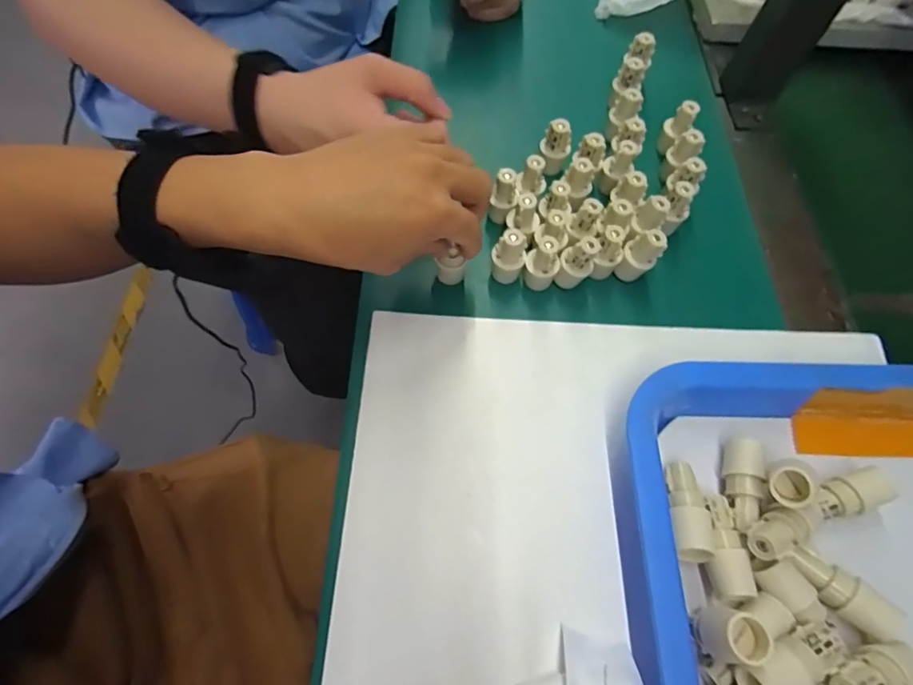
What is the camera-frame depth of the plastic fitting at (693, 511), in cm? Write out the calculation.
Edges: (681, 460), (698, 563)
Actual size across the line of sight ≈ 5.9 cm
Size in the image = √((698 − 681)² + (563 − 460)²) = 104 px
Focal length ≈ 480 px
Distance from the camera = focal length × actual size ÷ size in the image = 480 × 5.9 ÷ 104 = 27.2 cm
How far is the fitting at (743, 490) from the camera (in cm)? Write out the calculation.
Edges: (741, 437), (743, 531)
Actual size across the line of sight ≈ 5.5 cm
Size in the image = √((743 − 741)² + (531 − 437)²) = 94 px
Distance from the camera = focal length × actual size ÷ size in the image = 480 × 5.5 ÷ 94 = 28.1 cm
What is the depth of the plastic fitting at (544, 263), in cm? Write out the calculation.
Edges: (547, 235), (537, 291)
Actual size across the line of sight ≈ 4.0 cm
Size in the image = √((547 − 537)² + (291 − 235)²) = 57 px
Distance from the camera = focal length × actual size ÷ size in the image = 480 × 4.0 ÷ 57 = 33.7 cm
